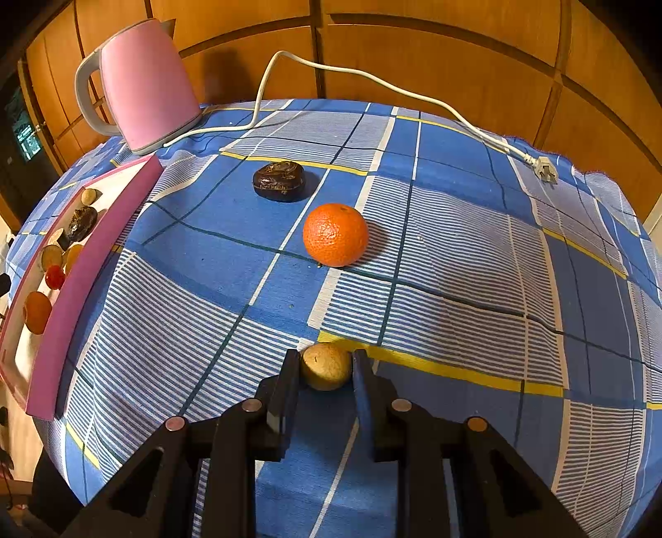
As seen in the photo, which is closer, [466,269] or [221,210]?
[466,269]

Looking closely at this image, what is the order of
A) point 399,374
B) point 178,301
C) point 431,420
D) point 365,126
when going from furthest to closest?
point 365,126
point 178,301
point 399,374
point 431,420

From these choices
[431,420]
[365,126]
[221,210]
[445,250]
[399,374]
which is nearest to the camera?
[431,420]

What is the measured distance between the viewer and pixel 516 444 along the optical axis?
9.0cm

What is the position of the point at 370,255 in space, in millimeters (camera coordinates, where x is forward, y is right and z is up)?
(165, 29, 22)

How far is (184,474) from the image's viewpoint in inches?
1.94

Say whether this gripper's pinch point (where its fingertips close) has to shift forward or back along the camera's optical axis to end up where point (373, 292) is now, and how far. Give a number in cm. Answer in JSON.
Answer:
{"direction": "forward", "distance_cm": 2.0}

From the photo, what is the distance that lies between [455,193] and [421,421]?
0.20 m

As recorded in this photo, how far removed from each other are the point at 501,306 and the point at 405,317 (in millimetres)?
70

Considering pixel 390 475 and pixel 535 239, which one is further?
pixel 535 239

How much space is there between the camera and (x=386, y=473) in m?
0.09

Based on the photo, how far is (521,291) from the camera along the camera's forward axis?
14.2cm

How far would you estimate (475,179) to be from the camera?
0.21m

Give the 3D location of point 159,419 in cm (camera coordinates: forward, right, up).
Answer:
(10.2, -8.9, -7.0)

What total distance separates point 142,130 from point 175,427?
1.417 ft

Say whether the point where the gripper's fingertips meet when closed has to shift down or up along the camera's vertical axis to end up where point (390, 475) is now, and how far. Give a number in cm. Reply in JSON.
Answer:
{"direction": "down", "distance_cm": 5.1}

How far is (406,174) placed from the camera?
0.695 ft

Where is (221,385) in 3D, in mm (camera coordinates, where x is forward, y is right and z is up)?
(119, -55, -50)

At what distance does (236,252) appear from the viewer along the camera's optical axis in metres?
0.17

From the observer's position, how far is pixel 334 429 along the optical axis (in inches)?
4.22

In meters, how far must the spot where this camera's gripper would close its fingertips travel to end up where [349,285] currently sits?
0.05

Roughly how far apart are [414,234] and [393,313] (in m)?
0.07

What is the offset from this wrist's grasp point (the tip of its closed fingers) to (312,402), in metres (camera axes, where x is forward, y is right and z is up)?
(-0.015, -0.008, -0.019)

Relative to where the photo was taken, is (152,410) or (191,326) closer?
(152,410)

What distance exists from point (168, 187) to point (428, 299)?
9.61 inches

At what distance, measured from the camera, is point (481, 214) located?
183 millimetres

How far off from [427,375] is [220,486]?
0.11 meters
